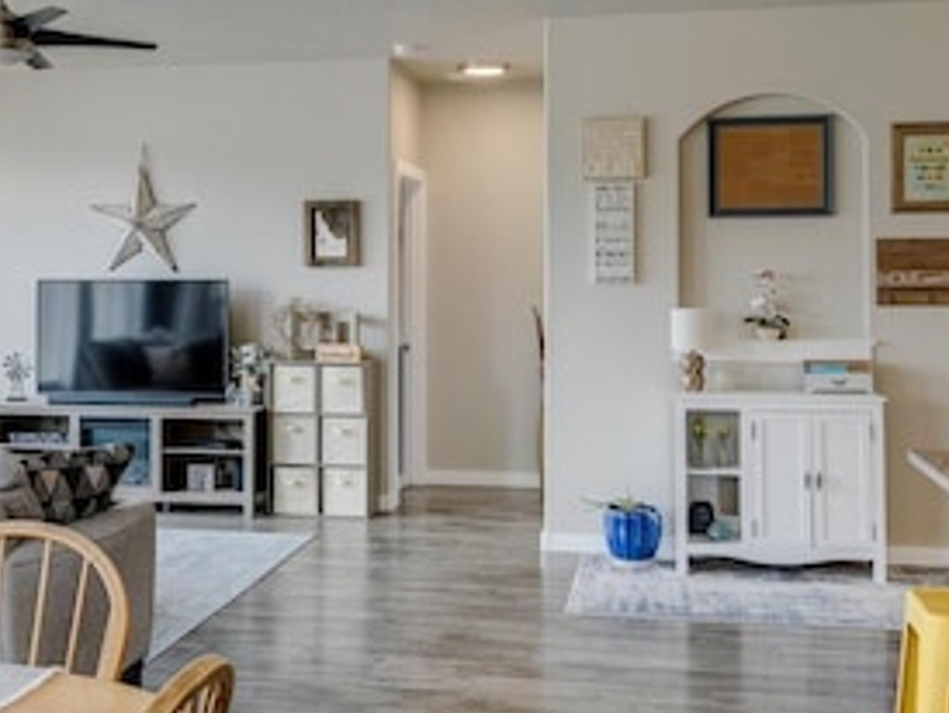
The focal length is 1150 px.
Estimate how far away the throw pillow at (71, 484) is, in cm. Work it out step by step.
Opposite edges: (12, 452), (129, 449)
Real span ≈ 37.5 cm
Span in the image = sqrt((129 - 12)^2 + (452 - 449)^2) = 117 px
Distance from the camera = focal length * real span / span in the image = 1150 * 37.5 / 117 = 368.6 cm
